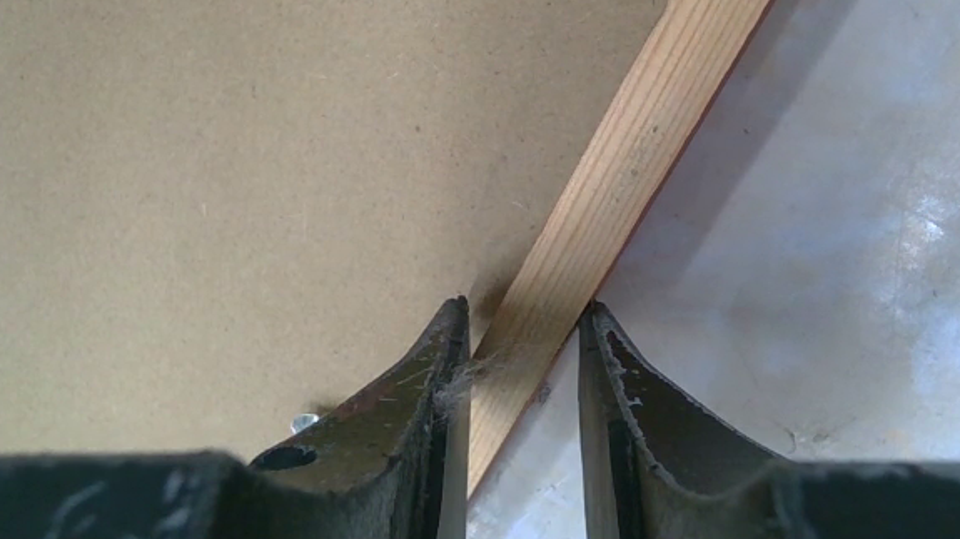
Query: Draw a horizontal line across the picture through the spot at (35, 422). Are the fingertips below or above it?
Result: above
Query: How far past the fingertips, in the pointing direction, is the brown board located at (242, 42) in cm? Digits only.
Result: 5.0
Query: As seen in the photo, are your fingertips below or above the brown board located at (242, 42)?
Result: below
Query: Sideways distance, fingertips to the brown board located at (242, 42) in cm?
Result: left by 6.3
